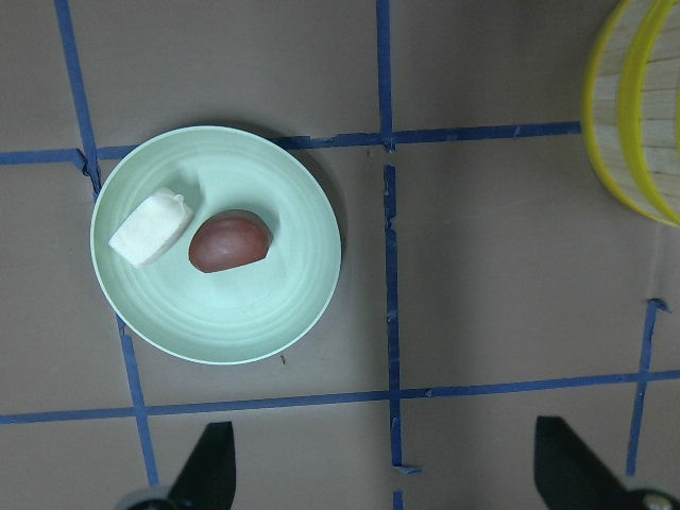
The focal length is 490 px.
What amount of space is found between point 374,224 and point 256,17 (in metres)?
0.187

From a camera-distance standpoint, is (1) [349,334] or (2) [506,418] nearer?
(1) [349,334]

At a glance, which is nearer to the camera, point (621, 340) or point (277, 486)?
point (621, 340)

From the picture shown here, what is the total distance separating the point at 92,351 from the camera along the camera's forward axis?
0.448 meters

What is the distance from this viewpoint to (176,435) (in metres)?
0.477

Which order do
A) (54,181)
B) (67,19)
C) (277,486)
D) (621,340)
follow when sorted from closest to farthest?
1. (67,19)
2. (54,181)
3. (621,340)
4. (277,486)

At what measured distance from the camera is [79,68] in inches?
14.96

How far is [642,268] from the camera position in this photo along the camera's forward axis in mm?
445

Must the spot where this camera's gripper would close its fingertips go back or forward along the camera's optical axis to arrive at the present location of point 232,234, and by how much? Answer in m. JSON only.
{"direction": "forward", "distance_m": 0.218}

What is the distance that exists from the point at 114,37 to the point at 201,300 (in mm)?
219

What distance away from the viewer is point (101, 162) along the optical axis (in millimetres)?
401

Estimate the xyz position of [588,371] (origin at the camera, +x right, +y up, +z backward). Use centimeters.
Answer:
(23.6, -11.0, -47.3)

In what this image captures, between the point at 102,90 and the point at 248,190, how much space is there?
0.135 meters

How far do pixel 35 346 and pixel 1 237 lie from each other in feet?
0.337

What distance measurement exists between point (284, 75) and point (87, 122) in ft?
0.529

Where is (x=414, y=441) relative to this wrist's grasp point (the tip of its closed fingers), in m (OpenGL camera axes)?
(0.059, -0.125, -0.328)

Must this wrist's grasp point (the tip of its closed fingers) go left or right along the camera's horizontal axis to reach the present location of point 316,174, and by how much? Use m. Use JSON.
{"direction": "left", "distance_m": 0.035}

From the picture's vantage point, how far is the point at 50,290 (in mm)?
431

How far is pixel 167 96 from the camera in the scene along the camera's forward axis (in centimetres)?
38.8

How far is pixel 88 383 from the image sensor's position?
1.498ft

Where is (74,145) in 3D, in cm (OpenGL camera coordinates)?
(-21.6, 9.0, -39.7)

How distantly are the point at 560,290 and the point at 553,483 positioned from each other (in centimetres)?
34.4

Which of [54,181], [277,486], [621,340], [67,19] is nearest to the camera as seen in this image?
[67,19]

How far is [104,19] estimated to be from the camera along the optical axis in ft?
1.215

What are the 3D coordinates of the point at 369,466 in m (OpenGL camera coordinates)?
(0.026, -0.211, -0.495)

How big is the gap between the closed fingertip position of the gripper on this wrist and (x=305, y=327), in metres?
0.268
